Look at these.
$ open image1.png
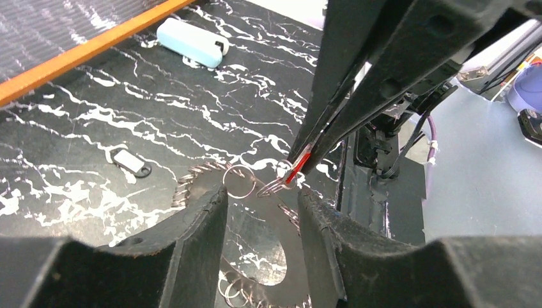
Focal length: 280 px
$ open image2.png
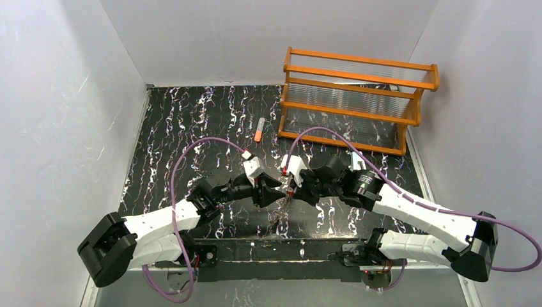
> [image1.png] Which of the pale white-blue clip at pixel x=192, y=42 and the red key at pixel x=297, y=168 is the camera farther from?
the pale white-blue clip
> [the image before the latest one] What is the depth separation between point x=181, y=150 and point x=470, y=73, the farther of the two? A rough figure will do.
11 in
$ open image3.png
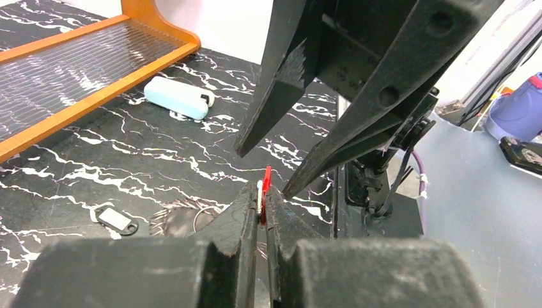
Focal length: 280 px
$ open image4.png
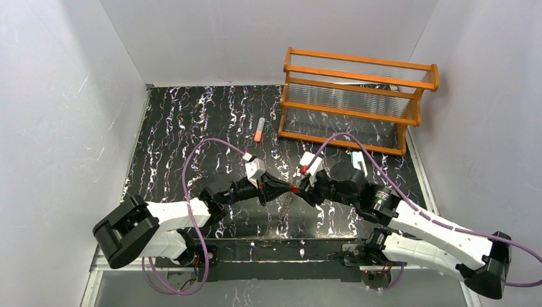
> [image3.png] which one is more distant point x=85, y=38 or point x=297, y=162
point x=85, y=38
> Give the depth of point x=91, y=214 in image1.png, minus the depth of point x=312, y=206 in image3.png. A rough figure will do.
-4 in
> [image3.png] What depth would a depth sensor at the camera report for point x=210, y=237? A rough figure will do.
3 in
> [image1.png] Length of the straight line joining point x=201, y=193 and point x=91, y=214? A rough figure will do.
4 in
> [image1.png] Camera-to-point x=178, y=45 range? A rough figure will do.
16 in
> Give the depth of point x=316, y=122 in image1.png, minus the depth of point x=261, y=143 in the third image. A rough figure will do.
-12 in
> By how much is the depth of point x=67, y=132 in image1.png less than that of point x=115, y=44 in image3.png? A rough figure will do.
9 in
